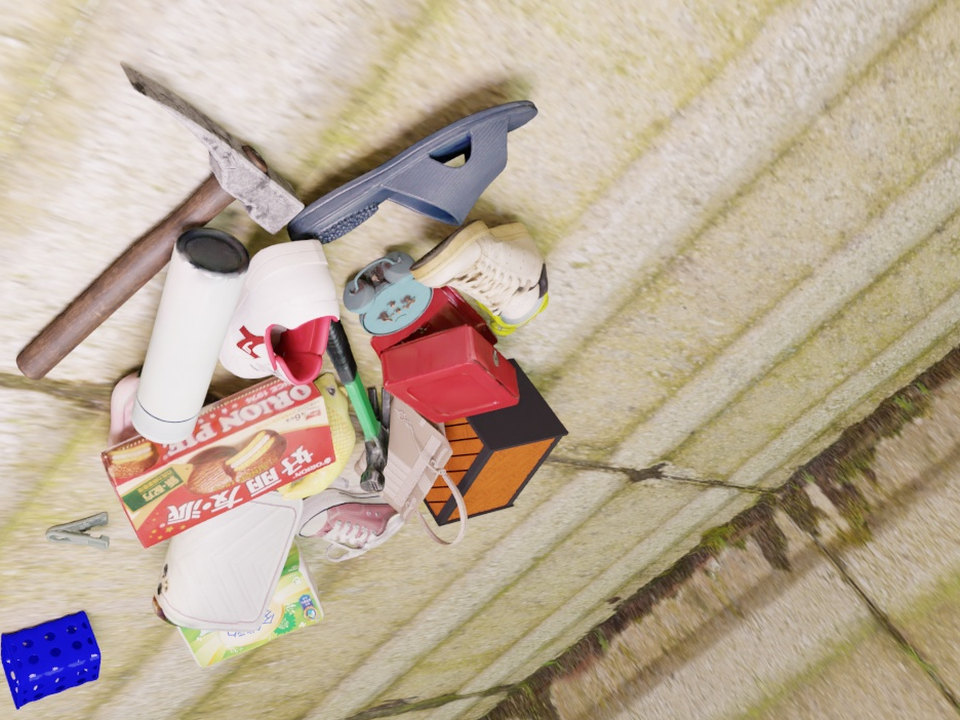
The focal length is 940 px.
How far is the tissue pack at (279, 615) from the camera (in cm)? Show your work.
Opposite edges: (196, 661), (311, 579)
Actual size across the line of sight ≈ 20.3 cm
Apparent size = √((311 − 196)² + (661 − 579)²) = 141 px
Distance = focal length × actual size / apparent size = 940 × 20.3 / 141 = 135.3 cm
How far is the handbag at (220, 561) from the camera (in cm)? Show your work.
Opposite edges: (270, 492), (223, 630)
Actual size across the line of sight ≈ 18.3 cm
Apparent size = √((270 − 223)² + (630 − 492)²) = 146 px
Distance = focal length × actual size / apparent size = 940 × 18.3 / 146 = 117.8 cm
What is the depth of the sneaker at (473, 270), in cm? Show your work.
Opposite edges: (423, 256), (537, 306)
Actual size across the line of sight ≈ 13.2 cm
Apparent size = √((537 − 423)² + (306 − 256)²) = 124 px
Distance = focal length × actual size / apparent size = 940 × 13.2 / 124 = 100.1 cm
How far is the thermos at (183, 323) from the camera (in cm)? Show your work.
Opposite edges: (217, 230), (161, 444)
Actual size across the line of sight ≈ 20.5 cm
Apparent size = √((217 − 161)² + (444 − 230)²) = 221 px
Distance = focal length × actual size / apparent size = 940 × 20.5 / 221 = 87.2 cm
